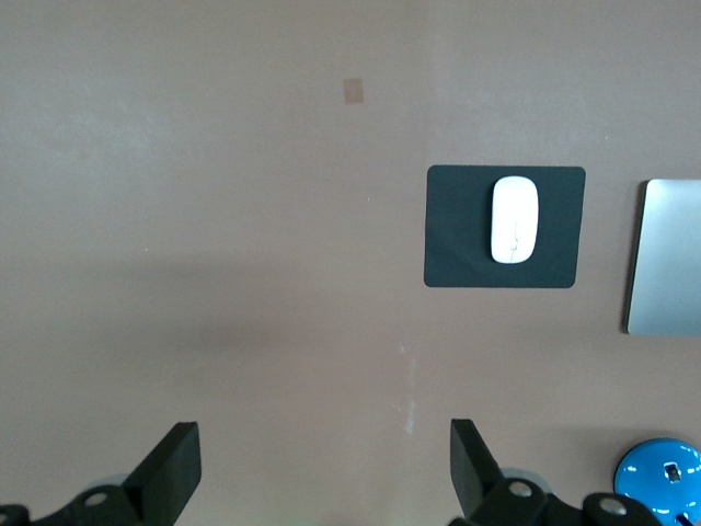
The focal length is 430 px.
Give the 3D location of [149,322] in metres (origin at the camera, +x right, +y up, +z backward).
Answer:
(-0.286, -0.077, -0.591)

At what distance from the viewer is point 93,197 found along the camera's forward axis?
1.838 feet

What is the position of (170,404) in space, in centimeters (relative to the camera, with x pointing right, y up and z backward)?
(-26.7, -19.9, -61.4)

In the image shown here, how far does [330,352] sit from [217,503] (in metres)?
0.303

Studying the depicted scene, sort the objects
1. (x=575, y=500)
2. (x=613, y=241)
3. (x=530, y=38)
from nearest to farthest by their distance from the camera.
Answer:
(x=530, y=38) → (x=613, y=241) → (x=575, y=500)

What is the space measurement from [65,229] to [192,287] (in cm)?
18.6

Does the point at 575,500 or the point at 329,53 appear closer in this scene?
the point at 329,53

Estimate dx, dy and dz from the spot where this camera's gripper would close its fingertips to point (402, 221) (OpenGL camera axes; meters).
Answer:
(0.075, 0.123, -0.399)

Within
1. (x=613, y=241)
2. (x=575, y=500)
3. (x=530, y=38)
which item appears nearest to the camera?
(x=530, y=38)

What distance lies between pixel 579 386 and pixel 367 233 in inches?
14.79

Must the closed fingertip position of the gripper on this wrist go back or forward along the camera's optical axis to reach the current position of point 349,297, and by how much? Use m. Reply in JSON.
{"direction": "forward", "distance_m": 0.418}

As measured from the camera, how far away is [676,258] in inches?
22.18

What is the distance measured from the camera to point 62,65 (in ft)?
1.739

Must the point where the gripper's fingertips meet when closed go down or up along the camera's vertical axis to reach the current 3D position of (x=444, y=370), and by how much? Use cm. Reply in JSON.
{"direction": "down", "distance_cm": 8.4}

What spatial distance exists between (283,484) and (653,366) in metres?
0.566

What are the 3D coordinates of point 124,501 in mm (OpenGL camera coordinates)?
(-56, -57, -103)

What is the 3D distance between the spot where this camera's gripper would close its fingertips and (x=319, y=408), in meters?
0.472

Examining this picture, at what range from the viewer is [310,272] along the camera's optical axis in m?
0.576

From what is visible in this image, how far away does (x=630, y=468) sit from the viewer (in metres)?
0.613

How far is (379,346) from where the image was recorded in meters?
0.595

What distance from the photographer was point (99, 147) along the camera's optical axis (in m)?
0.548

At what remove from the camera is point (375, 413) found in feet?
2.014

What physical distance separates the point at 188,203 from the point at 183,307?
5.66 inches

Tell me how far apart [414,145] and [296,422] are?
0.422m

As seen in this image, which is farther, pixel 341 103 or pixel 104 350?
pixel 104 350

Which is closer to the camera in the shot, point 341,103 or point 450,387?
point 341,103

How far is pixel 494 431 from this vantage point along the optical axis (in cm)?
61.8
